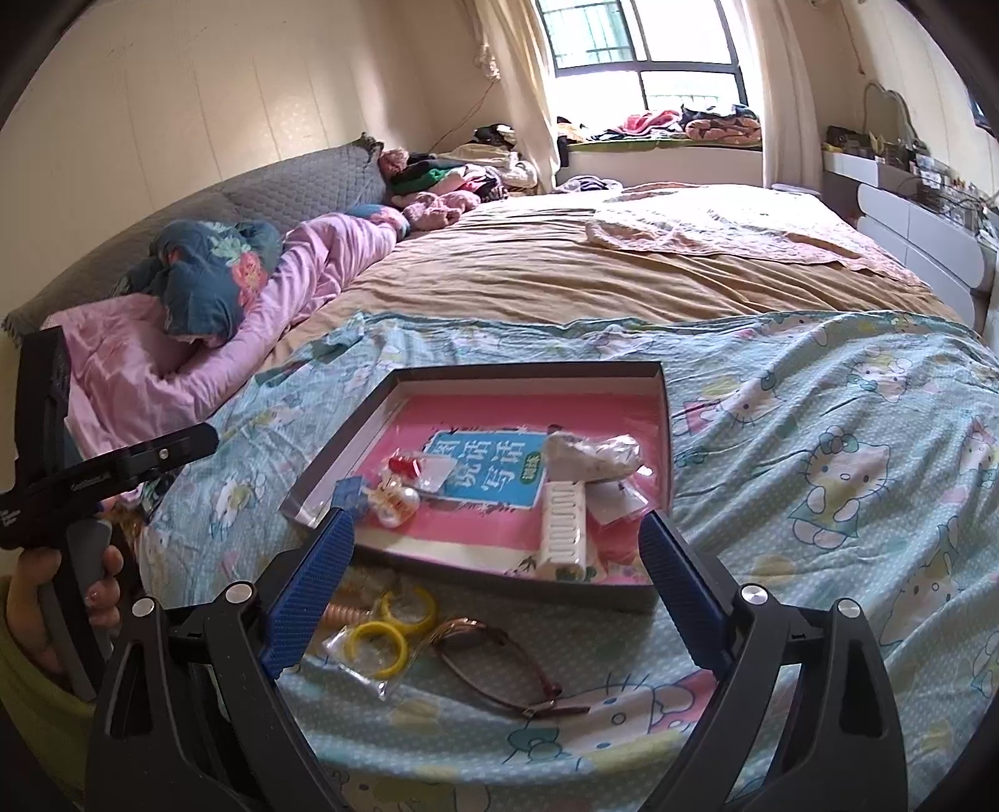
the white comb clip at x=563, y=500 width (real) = 26 mm.
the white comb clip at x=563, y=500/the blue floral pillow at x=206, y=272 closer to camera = The white comb clip.
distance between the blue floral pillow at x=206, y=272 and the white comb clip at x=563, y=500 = 708 mm.
